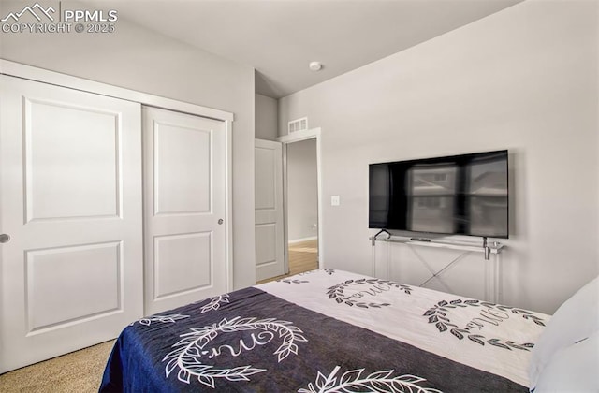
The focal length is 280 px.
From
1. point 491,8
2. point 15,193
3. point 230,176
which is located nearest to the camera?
point 15,193

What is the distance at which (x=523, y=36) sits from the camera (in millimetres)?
2303

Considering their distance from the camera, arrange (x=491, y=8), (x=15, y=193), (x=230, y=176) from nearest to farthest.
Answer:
(x=15, y=193) < (x=491, y=8) < (x=230, y=176)

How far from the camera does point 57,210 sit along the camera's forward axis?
84.3 inches

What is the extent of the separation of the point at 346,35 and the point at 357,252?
2330 millimetres

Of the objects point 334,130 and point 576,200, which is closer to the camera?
point 576,200

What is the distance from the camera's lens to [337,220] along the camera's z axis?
3639 mm

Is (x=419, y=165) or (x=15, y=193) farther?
(x=419, y=165)

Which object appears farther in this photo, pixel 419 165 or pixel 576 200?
pixel 419 165

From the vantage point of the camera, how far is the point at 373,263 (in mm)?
3227

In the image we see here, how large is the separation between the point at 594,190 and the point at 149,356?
2.91 metres

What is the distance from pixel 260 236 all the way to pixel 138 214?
6.10 feet

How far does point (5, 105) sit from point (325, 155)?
9.75 feet

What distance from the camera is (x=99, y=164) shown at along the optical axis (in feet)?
7.62

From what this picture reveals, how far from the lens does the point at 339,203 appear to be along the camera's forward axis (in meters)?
3.62

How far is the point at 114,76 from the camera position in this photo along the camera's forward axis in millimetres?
2398

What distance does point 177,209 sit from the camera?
282 cm

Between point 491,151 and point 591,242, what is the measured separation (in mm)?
937

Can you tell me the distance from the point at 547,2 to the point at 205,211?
3452 millimetres

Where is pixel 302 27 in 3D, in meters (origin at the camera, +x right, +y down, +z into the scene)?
(0.03, -1.54, 2.59)

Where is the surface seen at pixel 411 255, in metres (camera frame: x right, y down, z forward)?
(1.18, 0.63, 2.99)

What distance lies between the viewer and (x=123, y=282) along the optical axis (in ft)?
8.04

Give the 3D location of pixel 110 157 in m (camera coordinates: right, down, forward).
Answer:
(-1.58, -0.32, 2.38)
